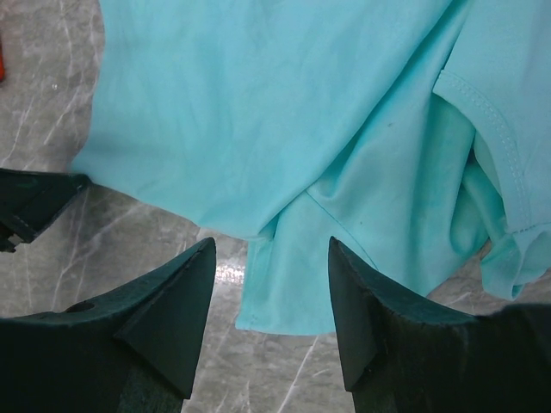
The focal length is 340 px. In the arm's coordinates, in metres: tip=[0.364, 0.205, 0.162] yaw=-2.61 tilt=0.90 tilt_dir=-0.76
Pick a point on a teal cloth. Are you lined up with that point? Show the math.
Teal cloth: at (284, 124)
Where the gripper would land, going straight down: (328, 224)
Offset right in the picture ≈ -0.036 m
Offset up in the picture ≈ 0.080 m
Picture right, in the arm's axes = (cos(yaw), sin(yaw)) = (cos(-2.61), sin(-2.61)) = (-0.862, -0.507)
Picture up, in the arm's axes = (-sin(yaw), cos(yaw)) = (0.507, -0.862)
Move = offset right × picture right + offset up × picture up = -0.036 × (-0.862, -0.507) + 0.080 × (0.507, -0.862) = (0.072, -0.051) m
New position = tip + move = (0.364, 0.205) + (0.072, -0.051) = (0.436, 0.154) m
Length of the move = √(0.072² + (-0.051)²) = 0.088 m
Lined up (within 0.02 m)? 0.088 ≥ 0.02, so no
